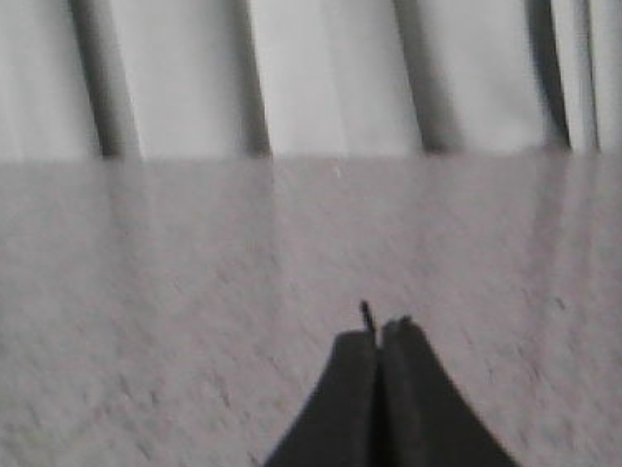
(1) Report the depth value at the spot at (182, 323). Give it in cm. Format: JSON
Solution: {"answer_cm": 40.5}
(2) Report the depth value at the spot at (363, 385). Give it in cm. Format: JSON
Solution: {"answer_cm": 9.6}
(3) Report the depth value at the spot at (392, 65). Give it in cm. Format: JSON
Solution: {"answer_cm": 63.9}
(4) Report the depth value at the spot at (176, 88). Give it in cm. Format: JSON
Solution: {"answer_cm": 69.3}
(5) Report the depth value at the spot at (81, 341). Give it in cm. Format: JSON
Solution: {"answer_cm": 39.8}
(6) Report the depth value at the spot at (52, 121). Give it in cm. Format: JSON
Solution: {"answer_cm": 73.0}
